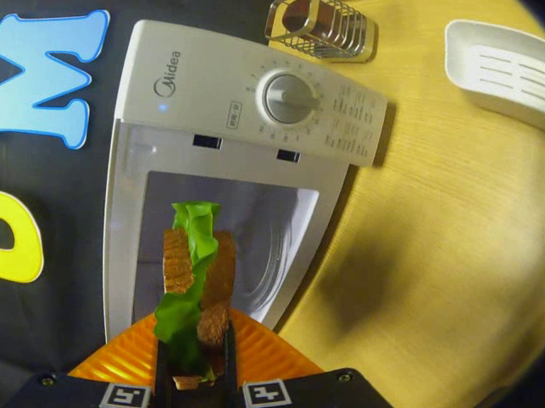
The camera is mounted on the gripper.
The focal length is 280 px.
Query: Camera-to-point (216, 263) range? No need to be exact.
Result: ~12 centimeters
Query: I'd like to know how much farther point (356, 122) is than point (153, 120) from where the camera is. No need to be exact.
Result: ~7 centimeters
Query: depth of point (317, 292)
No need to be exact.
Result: ~33 centimeters
